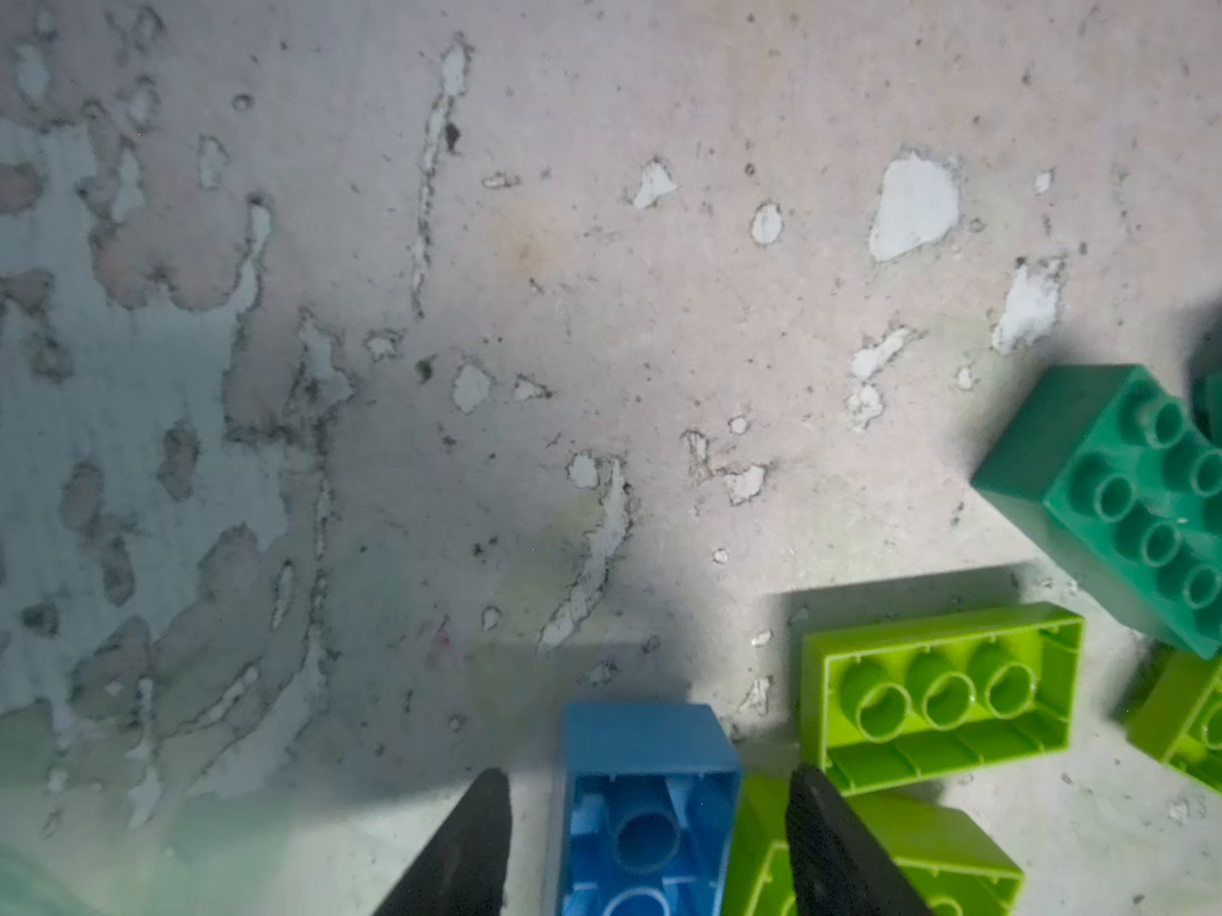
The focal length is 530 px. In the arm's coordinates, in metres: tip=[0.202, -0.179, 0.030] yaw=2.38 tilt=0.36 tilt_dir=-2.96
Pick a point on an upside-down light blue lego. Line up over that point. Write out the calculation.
Upside-down light blue lego: pixel (646, 806)
Where the gripper would land: (638, 788)
Offset right in the image ≈ 0.002 m
Offset up in the image ≈ -0.002 m
Image right, in the arm's axes = (cos(yaw), sin(yaw)) = (cos(2.38), sin(2.38)) = (-0.724, 0.690)
Image up, in the arm's axes = (-sin(yaw), cos(yaw)) = (-0.690, -0.724)
Move = offset right * image right + offset up * image up = 0.002 * (-0.724, 0.690) + (-0.002) * (-0.690, -0.724) = (0.000, 0.003) m
Goal = tip + move = (0.202, -0.179) + (0.000, 0.003) = (0.202, -0.176) m
Length of the move = sqrt(0.000^2 + 0.003^2) = 0.003 m
Lined up before moving (within 0.02 m)? 0.003 < 0.02, so yes
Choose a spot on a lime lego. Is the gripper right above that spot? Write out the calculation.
Lime lego: pixel (932, 831)
Where the gripper would land: (638, 788)
Offset right in the image ≈ 0.071 m
Offset up in the image ≈ -0.029 m
Image right, in the arm's axes = (cos(yaw), sin(yaw)) = (cos(2.38), sin(2.38)) = (-0.724, 0.690)
Image up, in the arm's axes = (-sin(yaw), cos(yaw)) = (-0.690, -0.724)
Move = offset right * image right + offset up * image up = 0.071 * (-0.724, 0.690) + (-0.029) * (-0.690, -0.724) = (-0.031, 0.070) m
Goal = tip + move = (0.202, -0.179) + (-0.031, 0.070) = (0.171, -0.109) m
Length of the move = sqrt((-0.031)^2 + 0.070^2) = 0.077 m
Lined up (within 0.02 m)? 0.077 >= 0.02, so no
